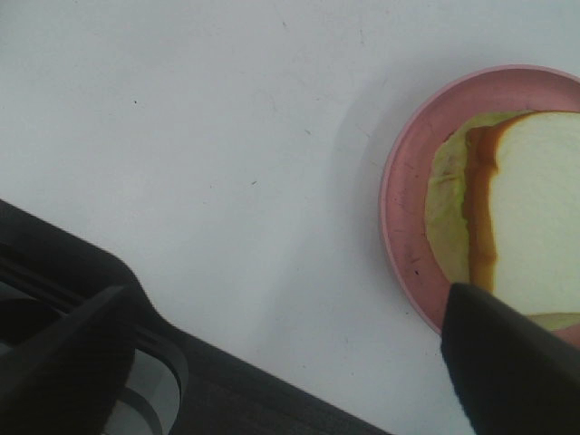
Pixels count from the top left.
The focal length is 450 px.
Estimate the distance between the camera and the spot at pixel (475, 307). 10.4 centimeters
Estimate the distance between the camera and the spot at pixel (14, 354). 8.3 centimeters
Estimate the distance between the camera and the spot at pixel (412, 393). 31.8 centimeters
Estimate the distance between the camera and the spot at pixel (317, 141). 32.6 centimeters
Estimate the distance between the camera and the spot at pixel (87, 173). 30.7 centimeters
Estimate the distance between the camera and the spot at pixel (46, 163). 30.5 centimeters
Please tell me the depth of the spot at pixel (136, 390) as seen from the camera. 30.1 centimeters
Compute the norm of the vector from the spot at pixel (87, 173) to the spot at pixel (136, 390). 14.8 centimeters
